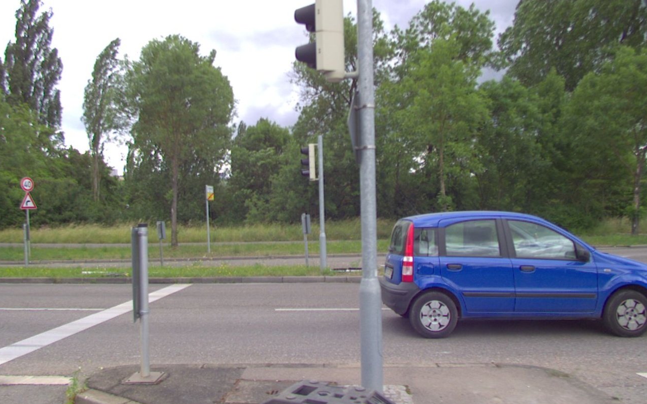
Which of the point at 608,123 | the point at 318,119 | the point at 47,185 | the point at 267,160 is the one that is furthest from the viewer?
the point at 267,160

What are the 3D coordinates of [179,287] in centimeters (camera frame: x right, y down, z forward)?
(-344, 199, 1170)

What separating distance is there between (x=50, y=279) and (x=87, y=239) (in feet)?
60.1

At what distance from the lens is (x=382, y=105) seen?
11.8ft

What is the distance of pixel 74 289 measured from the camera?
1175cm

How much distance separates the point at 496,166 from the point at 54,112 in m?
53.8

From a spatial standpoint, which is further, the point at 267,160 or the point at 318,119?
the point at 267,160

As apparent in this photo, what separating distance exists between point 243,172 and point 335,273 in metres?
36.2

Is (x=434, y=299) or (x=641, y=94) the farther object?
(x=641, y=94)

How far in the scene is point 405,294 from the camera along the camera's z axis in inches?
249

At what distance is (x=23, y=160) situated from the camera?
23656mm

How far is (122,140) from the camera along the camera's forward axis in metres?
22.7

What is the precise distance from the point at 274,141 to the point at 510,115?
23680mm

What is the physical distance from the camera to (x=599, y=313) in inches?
244

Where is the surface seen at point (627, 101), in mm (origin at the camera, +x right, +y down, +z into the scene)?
(14432, -4661, 25645)

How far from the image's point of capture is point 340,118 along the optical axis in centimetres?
3624

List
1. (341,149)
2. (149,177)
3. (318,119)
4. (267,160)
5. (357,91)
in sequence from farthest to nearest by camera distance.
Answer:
1. (149,177)
2. (267,160)
3. (318,119)
4. (341,149)
5. (357,91)

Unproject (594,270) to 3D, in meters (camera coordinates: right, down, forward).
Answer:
(3.18, 0.79, 6.22)

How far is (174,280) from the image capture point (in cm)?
1208

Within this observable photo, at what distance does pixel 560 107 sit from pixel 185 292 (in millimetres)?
25285

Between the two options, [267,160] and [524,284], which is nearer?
[524,284]

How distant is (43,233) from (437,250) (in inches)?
1262

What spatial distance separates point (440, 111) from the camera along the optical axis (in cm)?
2250
